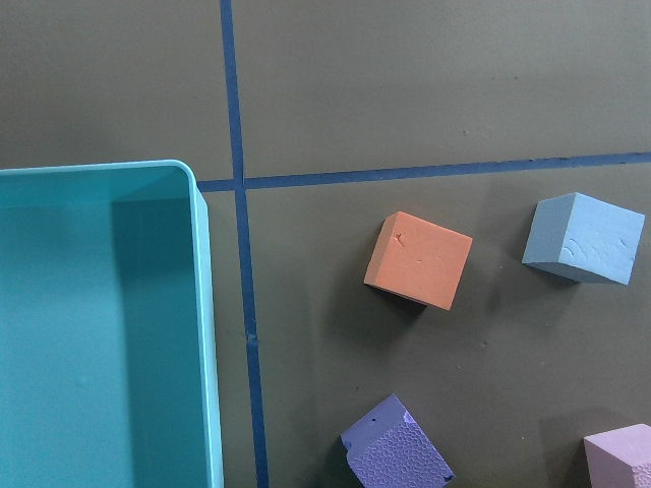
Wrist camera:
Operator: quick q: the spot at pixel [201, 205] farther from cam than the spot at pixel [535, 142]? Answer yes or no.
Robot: no
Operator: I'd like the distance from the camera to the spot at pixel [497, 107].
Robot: 0.434 m
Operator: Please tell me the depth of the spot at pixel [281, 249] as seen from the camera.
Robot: 0.413 m
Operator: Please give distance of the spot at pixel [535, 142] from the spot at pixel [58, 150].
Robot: 0.422 m
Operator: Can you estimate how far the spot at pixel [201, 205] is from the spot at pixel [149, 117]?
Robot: 0.107 m
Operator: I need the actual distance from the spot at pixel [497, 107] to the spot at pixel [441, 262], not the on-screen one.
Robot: 0.171 m
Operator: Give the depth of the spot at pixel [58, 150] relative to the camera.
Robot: 0.400 m
